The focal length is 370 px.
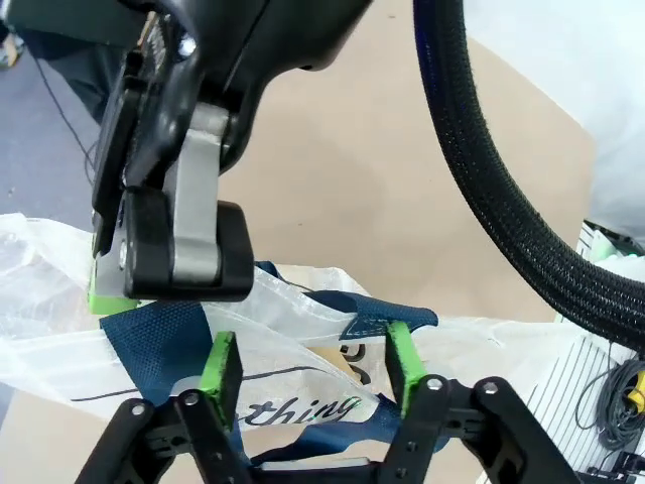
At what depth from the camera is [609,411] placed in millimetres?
579

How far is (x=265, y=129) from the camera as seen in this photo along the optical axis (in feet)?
1.50

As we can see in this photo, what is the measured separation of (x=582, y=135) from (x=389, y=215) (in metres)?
0.46

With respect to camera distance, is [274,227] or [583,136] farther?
[583,136]

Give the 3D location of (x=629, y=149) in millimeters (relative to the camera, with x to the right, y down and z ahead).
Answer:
(1092, -343, 927)

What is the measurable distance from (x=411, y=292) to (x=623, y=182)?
131.7 cm

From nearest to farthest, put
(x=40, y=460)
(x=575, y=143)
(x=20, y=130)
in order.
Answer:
(x=40, y=460), (x=575, y=143), (x=20, y=130)

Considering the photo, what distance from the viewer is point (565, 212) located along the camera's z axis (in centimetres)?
50.6

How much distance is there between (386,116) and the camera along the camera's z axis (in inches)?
19.10

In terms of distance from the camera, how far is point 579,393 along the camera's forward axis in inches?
23.58

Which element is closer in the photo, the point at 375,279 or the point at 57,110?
the point at 375,279

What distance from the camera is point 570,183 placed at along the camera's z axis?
20.53 inches

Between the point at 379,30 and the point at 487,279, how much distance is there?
42.4 centimetres

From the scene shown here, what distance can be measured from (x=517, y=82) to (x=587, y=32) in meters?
0.48

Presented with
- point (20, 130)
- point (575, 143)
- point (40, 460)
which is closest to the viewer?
point (40, 460)

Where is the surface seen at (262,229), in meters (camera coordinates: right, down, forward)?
(-0.071, -0.020, 0.430)

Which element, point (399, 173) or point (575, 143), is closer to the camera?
point (399, 173)

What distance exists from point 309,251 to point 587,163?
1.786 ft

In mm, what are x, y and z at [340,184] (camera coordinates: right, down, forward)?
(23, -78, 454)

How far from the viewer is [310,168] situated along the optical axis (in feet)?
1.49

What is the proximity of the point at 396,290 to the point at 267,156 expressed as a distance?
0.23m

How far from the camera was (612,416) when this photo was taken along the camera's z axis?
1.876ft

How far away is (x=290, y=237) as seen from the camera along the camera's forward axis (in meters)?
0.43
